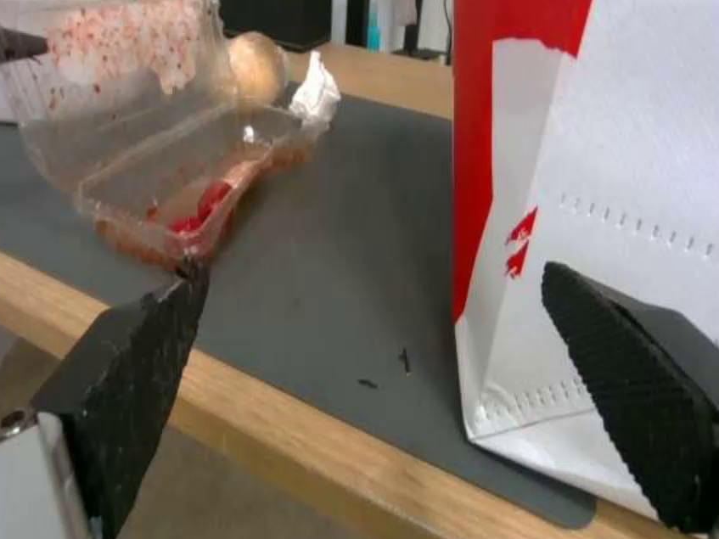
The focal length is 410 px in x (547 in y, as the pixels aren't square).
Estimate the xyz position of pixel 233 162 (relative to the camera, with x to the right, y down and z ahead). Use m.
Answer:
(-0.113, -0.072, 0.368)

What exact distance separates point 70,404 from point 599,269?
0.555 ft

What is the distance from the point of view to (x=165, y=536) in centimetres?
86.3

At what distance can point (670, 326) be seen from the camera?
0.090 metres

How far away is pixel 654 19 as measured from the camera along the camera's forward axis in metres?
0.132

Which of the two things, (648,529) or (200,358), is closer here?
(648,529)

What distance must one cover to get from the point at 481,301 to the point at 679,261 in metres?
0.076

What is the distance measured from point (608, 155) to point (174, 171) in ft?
0.988

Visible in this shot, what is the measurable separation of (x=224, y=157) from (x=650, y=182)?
0.327m

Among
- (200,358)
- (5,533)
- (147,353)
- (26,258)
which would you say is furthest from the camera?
(26,258)

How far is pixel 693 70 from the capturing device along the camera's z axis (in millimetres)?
131

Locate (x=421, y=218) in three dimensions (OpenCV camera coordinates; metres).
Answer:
(0.052, -0.032, 0.354)

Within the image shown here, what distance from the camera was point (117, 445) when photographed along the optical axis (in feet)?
0.258

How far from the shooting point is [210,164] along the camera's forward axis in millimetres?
362

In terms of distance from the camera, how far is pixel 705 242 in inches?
5.59

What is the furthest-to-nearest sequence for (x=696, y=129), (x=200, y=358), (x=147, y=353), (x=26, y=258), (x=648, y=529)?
(x=26, y=258) → (x=200, y=358) → (x=648, y=529) → (x=696, y=129) → (x=147, y=353)

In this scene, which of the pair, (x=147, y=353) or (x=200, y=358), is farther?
(x=200, y=358)

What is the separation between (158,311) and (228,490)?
0.969 metres

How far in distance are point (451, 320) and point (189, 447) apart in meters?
0.944

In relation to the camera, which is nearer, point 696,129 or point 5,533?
point 5,533

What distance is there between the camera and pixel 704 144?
13.5 cm

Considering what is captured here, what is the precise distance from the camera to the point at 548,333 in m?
0.176

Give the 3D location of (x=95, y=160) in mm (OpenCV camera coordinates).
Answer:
(-187, -58, 284)
